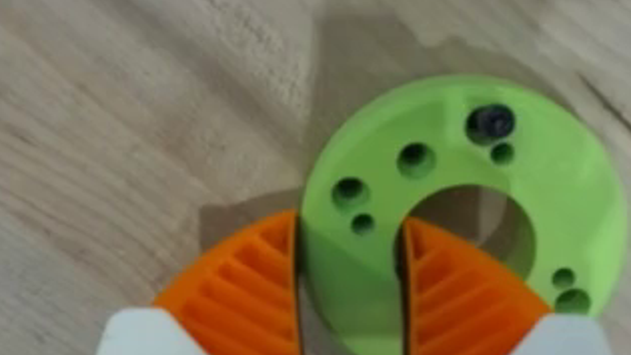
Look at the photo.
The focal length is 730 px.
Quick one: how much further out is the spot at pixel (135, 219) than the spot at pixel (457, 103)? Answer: 2.8cm
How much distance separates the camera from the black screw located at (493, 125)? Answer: 18.4cm
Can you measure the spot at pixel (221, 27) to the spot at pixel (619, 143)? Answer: 11.4cm
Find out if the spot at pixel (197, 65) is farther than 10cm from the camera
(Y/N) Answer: Y
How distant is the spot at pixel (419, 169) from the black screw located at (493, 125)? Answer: 2.2cm
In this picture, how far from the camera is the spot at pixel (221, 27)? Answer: 19.6cm
